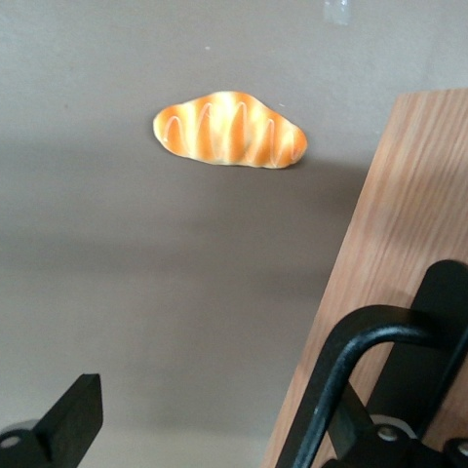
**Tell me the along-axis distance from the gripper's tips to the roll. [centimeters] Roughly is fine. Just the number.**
17

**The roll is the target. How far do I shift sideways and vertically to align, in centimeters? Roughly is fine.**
1 to the right and 12 up

